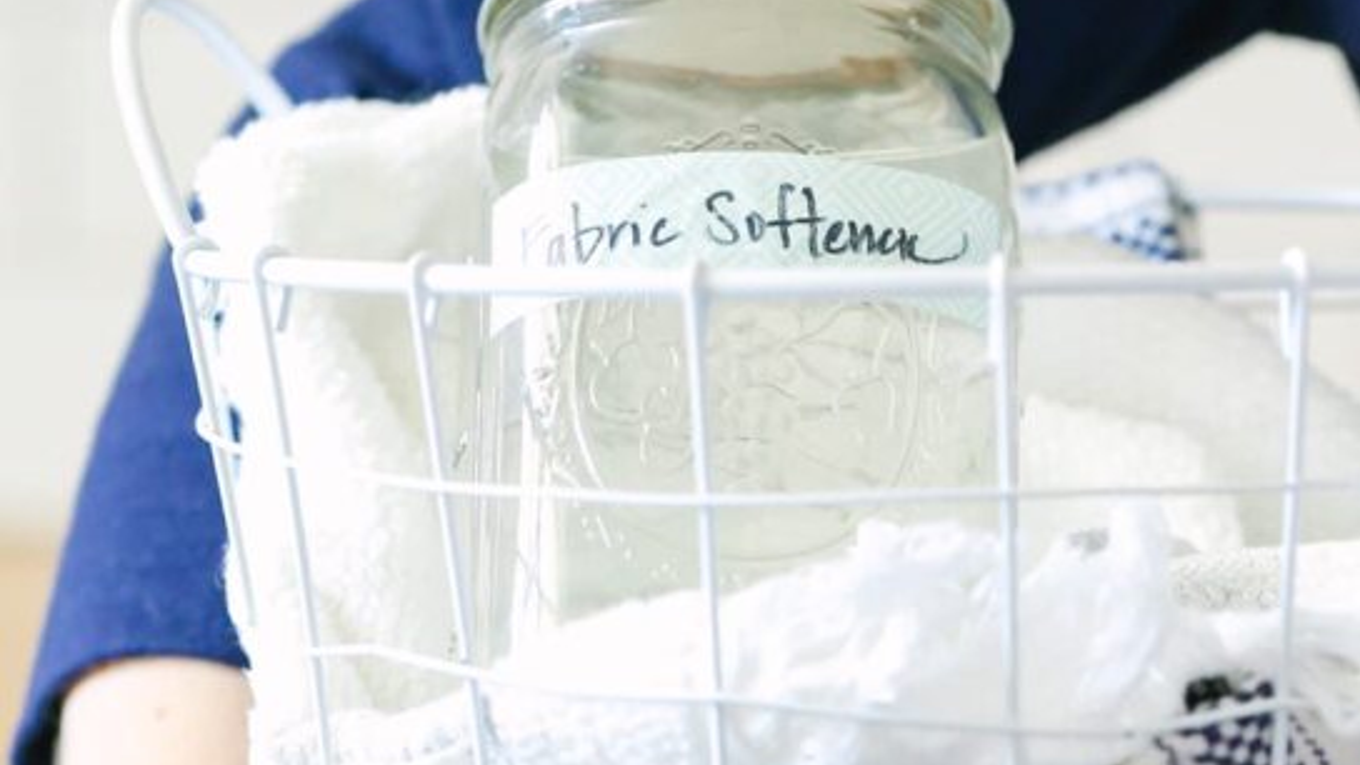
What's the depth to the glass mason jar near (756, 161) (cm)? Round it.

The glass mason jar near (756, 161) sits about 61 centimetres away.

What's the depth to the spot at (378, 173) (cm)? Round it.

The spot at (378, 173) sits about 71 centimetres away.

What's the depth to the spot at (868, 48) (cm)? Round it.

The spot at (868, 48) sits about 66 centimetres away.

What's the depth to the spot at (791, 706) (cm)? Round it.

The spot at (791, 706) sits about 56 centimetres away.

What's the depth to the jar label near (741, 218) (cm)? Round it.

The jar label near (741, 218) sits about 61 centimetres away.

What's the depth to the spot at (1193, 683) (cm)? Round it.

The spot at (1193, 683) sits about 58 centimetres away.

